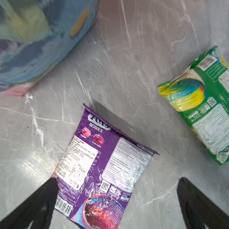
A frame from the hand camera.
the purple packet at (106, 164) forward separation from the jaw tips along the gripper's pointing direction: 75 mm.
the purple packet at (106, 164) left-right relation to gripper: Left.
